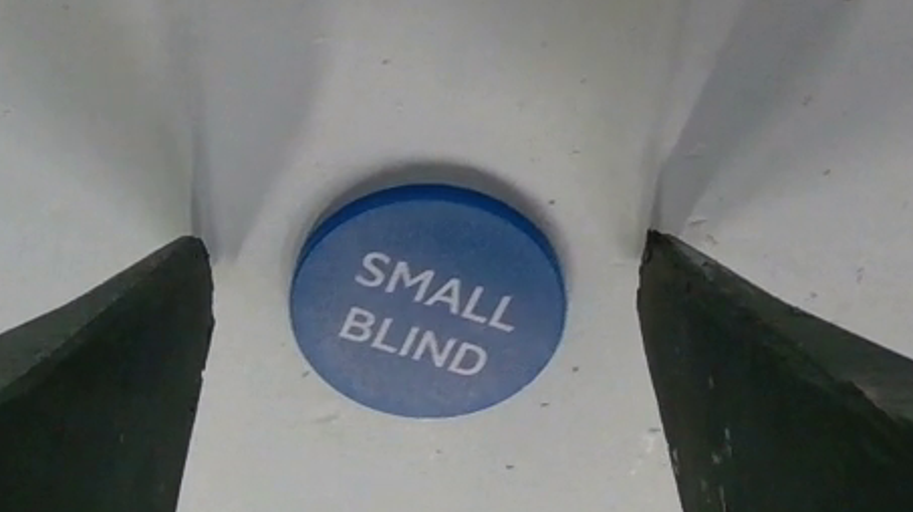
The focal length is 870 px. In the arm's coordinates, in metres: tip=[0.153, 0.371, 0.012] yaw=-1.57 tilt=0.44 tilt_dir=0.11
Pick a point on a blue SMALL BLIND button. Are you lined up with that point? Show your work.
Blue SMALL BLIND button: at (428, 295)
Where the gripper would land: (423, 255)
Gap right in the picture: about 0.000 m
Gap up in the picture: about -0.008 m
Picture right, in the arm's axes = (cos(yaw), sin(yaw)) = (cos(-1.57), sin(-1.57)) = (0.001, -1.000)
Picture up, in the arm's axes = (-sin(yaw), cos(yaw)) = (1.000, 0.001)
Move = gap right * picture right + gap up * picture up = 0.000 * (0.001, -1.000) + (-0.008) * (1.000, 0.001) = (-0.008, 0.000) m
Target = tip + move = (0.153, 0.371) + (-0.008, 0.000) = (0.145, 0.371) m
Length of the move = sqrt((-0.008)^2 + 0.000^2) = 0.008 m
Lined up (within 0.02 m)? 0.008 < 0.02, so yes
